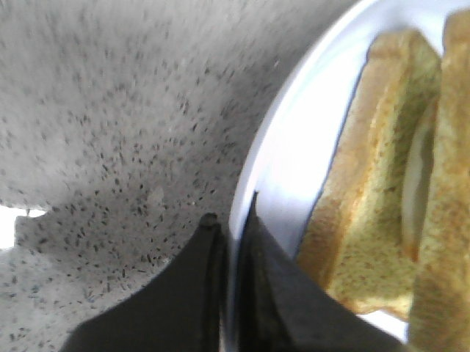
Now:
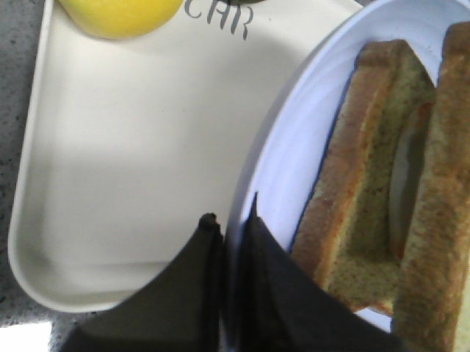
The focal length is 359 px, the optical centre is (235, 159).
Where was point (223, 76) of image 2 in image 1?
out of view
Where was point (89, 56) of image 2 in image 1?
out of view
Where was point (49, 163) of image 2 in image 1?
out of view
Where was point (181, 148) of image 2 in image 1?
out of view
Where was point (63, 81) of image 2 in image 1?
out of view
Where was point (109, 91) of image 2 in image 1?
out of view
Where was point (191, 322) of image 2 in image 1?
on the gripper
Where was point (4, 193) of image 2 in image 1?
out of view
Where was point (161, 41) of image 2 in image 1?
out of view
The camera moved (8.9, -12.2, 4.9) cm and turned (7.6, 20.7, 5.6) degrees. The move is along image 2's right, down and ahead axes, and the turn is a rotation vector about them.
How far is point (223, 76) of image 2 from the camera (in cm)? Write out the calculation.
In image 1: out of view, so can't triangulate
Depth by eye ≈ 27.4 cm
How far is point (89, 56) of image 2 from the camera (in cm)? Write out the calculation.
In image 1: out of view, so can't triangulate
Depth by eye ≈ 21.3 cm
